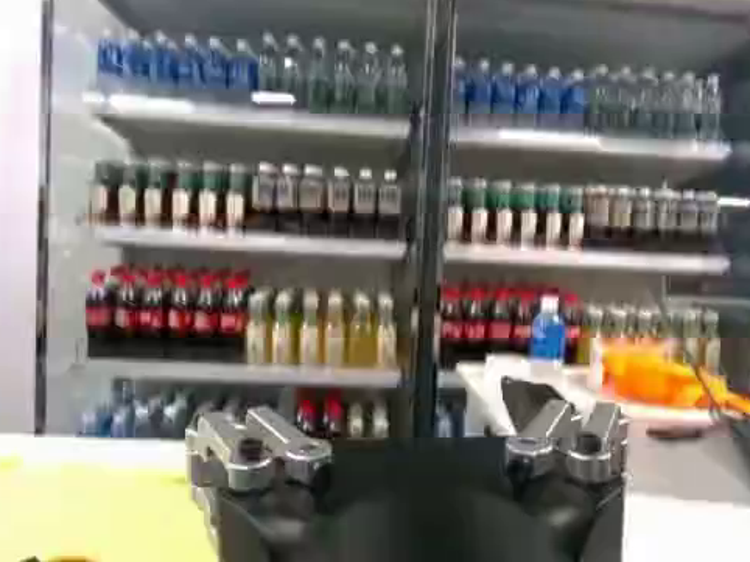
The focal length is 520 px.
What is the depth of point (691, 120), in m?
1.529
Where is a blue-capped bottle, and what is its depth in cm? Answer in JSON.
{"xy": [528, 83], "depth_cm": 144.3}
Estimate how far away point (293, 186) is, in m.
1.398
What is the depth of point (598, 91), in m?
1.447
